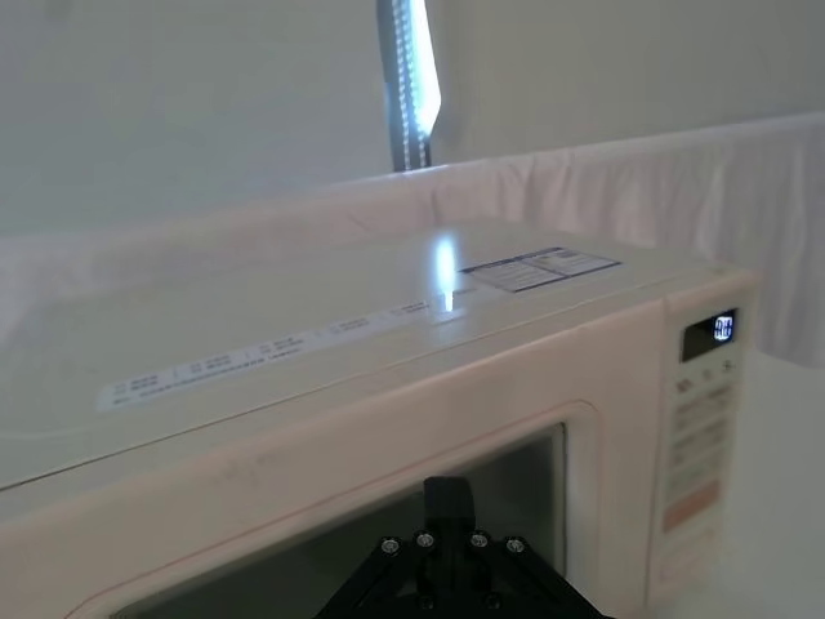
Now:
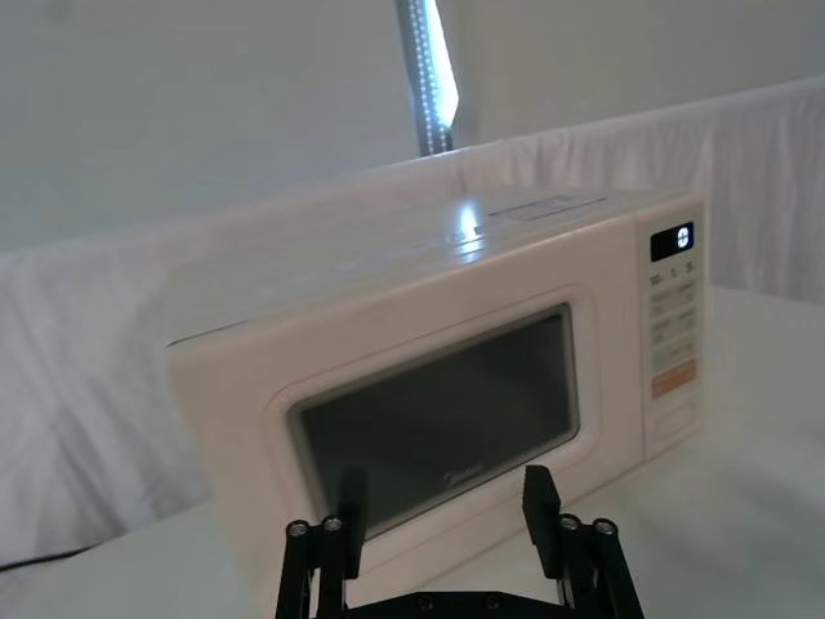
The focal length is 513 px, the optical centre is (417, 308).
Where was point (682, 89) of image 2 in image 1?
[688, 113]
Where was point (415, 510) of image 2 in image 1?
out of view
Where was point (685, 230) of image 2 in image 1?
[726, 319]
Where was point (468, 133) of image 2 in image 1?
[450, 142]
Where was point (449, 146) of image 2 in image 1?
[427, 157]
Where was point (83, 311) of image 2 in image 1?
out of view
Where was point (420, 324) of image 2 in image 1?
[338, 476]
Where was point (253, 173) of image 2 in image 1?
[188, 174]
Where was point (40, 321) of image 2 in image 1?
out of view
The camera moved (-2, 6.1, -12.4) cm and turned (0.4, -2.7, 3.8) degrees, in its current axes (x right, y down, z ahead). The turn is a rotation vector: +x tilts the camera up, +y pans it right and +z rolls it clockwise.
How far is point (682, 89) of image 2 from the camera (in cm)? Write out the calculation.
Match in image 1: (688, 113)
Lens distortion: small
With the camera's turn undone = (688, 113) rotated by (-0.4, 2.7, -3.8) degrees = (705, 93)
Shift in x = 705 - 682 = 23 px
Pixels from centre = 705 - 417 = 288 px
Depth = (focal length * move right - pixels from centre * move ahead) / shift = (513 * (-2) - 288 * (-12.4)) / 23 = (-1026 - (-3571.2)) / 23 = 2545.2 / 23 = 110.7 cm
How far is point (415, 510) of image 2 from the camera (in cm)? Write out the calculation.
Match in image 1: out of view, so can't triangulate
Depth by eye: about 37.8 cm
